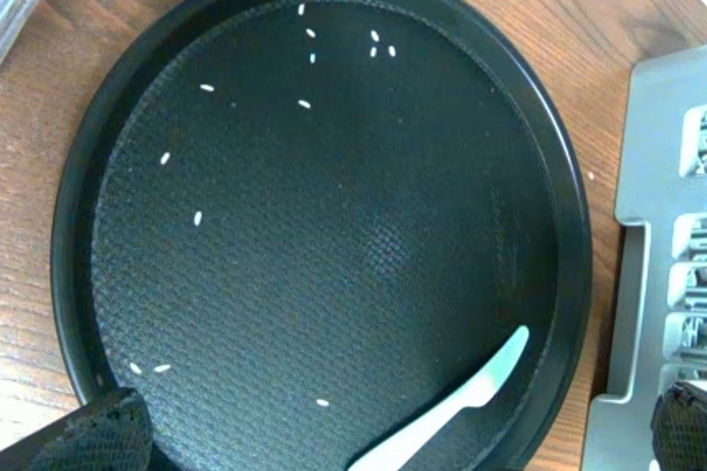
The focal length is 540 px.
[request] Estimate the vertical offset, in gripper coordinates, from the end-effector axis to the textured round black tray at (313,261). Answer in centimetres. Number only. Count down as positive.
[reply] +8.6
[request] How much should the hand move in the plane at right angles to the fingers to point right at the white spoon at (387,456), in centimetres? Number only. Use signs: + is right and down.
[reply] (-1.0, +20.1)
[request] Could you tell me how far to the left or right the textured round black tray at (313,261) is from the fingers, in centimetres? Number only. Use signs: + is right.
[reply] -5.3
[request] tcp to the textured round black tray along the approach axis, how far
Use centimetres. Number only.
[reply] 20.3
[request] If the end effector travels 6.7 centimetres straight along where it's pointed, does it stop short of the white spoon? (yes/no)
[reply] Yes
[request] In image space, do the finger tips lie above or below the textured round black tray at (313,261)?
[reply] Below
